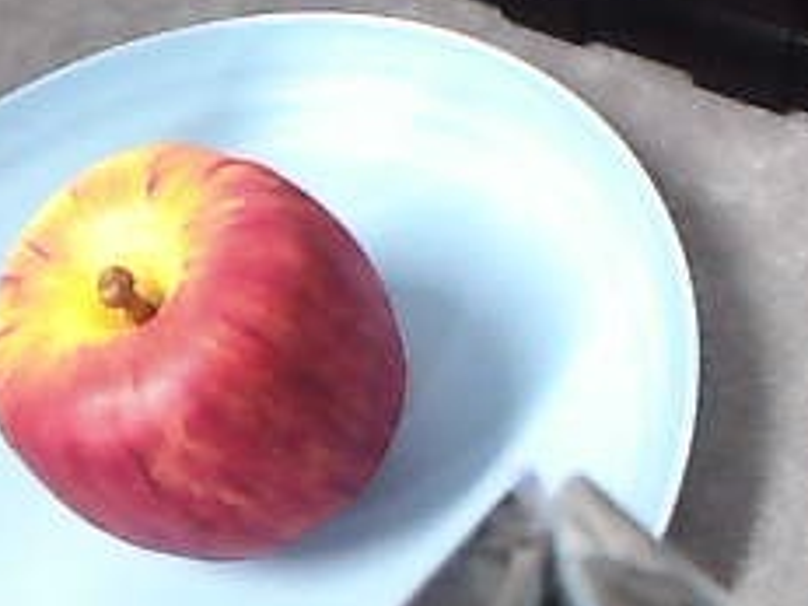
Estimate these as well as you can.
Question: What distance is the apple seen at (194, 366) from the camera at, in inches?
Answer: Its depth is about 10.0 in.

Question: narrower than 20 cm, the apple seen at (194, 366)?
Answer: Yes.

